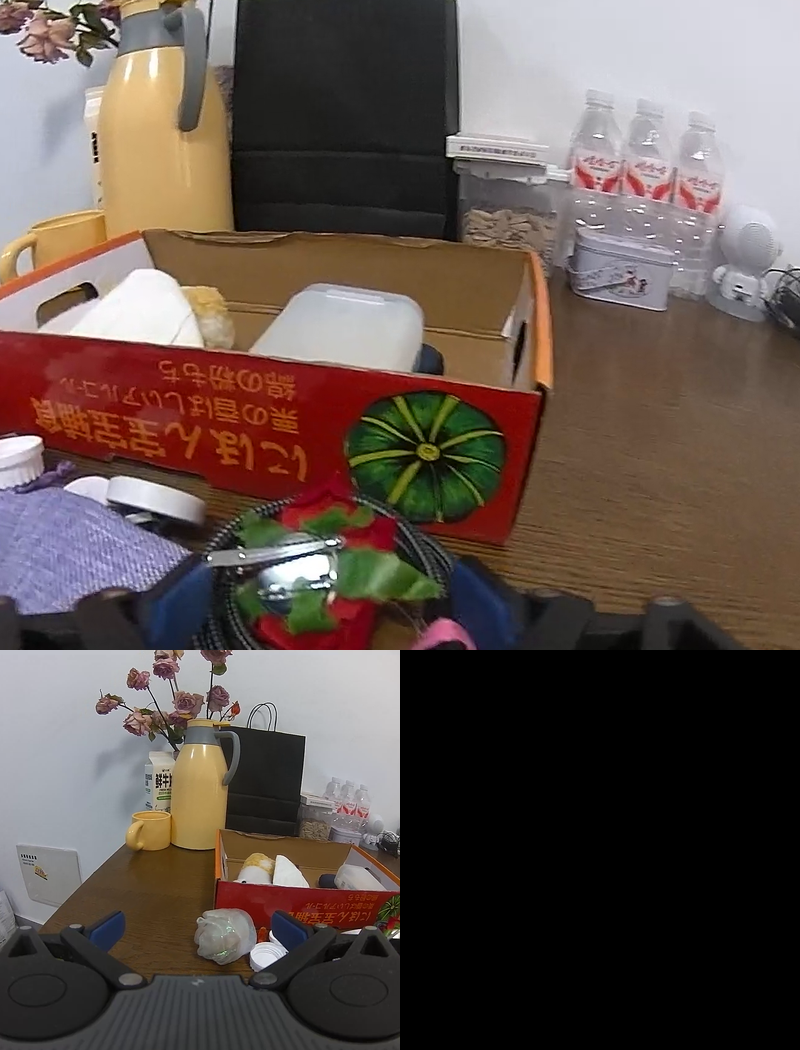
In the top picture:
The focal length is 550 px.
Input: In this picture, how far from the camera is the wooden table located at [702, 464]?
Output: roughly 27.3 cm
Input: Camera-wise, the purple woven pouch located at [50, 559] or the surface at [26, 492], which is closer?
Output: the purple woven pouch located at [50, 559]
Input: The red-and-green brooch located at [323, 598] vs the red cardboard box located at [256, 419], which is nearer the lens?
Output: the red-and-green brooch
Input: distance from camera to the surface at [82, 291]?
Output: roughly 36.6 cm
Input: In three-dimensional space, how far apart are the wooden table located at [702, 464] and the red-and-green brooch located at [323, 598]?
Output: roughly 24.0 cm
